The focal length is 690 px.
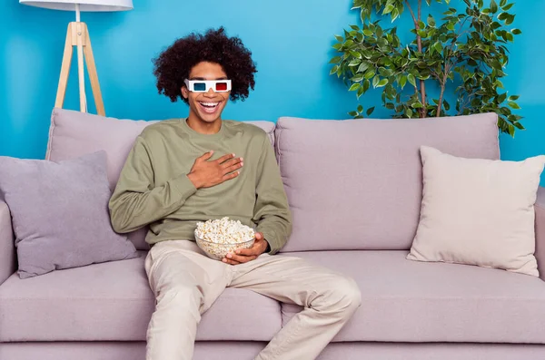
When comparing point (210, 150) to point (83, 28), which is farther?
point (83, 28)

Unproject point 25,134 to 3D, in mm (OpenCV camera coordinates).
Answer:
(-1204, -222, 3391)

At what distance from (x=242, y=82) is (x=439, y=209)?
84 cm

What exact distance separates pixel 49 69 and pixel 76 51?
0.62 ft

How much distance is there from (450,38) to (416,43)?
0.15 metres

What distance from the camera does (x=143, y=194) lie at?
2189mm

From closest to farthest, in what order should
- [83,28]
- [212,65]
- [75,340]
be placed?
[75,340]
[212,65]
[83,28]

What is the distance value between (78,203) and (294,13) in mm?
1577

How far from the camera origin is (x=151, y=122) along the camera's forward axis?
252 centimetres

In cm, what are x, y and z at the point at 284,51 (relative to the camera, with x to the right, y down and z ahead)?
(6, -62, 332)

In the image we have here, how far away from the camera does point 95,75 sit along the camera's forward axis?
3.09 meters

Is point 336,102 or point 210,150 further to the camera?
point 336,102

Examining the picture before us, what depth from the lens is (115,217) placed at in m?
2.21

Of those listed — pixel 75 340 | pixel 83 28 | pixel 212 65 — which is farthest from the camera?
pixel 83 28

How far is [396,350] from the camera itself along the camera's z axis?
6.69 ft

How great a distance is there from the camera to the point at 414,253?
7.60ft

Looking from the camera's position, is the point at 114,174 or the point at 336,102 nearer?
the point at 114,174

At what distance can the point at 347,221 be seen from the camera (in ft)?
7.90

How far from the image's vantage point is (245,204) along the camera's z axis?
2.32m

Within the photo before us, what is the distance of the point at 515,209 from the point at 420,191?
1.11 ft

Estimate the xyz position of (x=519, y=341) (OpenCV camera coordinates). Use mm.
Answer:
(719, 471, 2023)

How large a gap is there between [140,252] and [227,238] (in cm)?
45

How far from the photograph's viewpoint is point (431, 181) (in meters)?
2.34
